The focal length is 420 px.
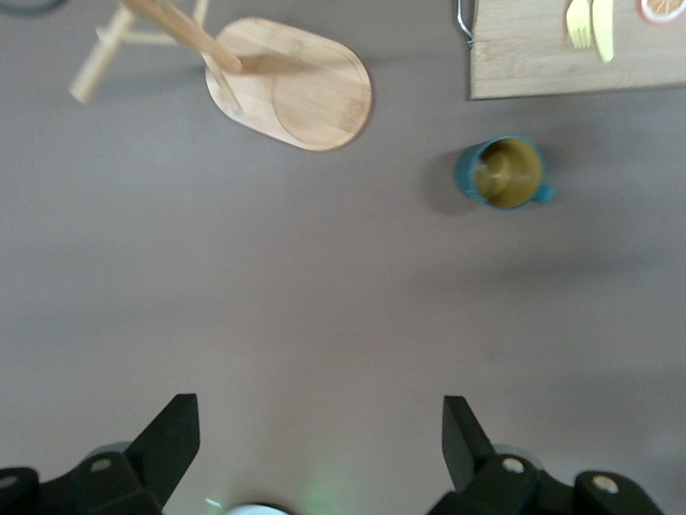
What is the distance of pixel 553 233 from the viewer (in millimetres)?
569

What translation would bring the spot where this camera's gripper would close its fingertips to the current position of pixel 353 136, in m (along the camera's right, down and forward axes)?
(0.019, -0.228, 0.385)

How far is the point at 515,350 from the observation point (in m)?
0.61

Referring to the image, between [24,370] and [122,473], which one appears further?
[24,370]

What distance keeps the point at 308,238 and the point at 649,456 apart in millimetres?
622

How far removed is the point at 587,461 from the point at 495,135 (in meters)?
0.52

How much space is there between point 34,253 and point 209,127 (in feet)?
1.08

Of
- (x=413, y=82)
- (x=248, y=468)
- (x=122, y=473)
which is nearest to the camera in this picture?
(x=122, y=473)

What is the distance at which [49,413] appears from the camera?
0.67 m

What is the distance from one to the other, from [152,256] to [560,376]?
24.68 inches

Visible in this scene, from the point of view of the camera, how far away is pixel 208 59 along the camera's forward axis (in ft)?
1.40

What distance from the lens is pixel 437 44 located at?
1.719 feet

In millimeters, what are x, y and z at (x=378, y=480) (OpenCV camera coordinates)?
(53, 354, 671)

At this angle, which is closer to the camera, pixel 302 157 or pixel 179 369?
pixel 302 157

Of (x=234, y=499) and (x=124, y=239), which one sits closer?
(x=124, y=239)

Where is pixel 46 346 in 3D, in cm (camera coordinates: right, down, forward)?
(-47.0, 13.1, 64.5)

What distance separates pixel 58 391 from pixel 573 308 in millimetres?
805

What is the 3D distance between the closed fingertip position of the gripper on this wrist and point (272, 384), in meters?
0.51

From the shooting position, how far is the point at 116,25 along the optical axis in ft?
1.02

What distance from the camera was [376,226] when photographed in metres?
0.58

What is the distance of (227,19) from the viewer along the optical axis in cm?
52.9

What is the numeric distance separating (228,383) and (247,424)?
0.247 ft

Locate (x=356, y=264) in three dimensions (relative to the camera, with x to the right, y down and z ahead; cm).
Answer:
(1.4, 0.3, 59.2)

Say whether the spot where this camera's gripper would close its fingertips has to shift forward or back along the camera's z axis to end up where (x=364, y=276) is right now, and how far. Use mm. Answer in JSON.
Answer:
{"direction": "forward", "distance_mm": 432}

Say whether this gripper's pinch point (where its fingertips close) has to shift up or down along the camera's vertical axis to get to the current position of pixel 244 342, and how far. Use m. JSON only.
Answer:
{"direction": "down", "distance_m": 0.059}

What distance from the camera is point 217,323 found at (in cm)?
62.3

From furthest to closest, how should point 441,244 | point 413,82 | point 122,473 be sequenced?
point 441,244, point 413,82, point 122,473
